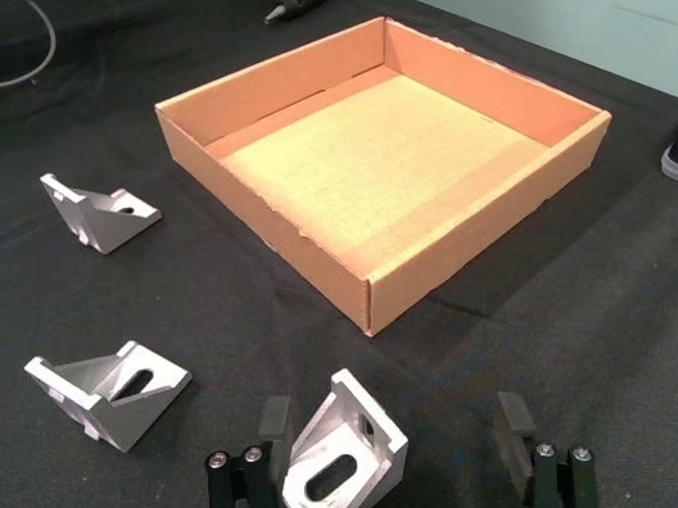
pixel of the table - column 665, row 349
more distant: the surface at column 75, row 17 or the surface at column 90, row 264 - the surface at column 75, row 17
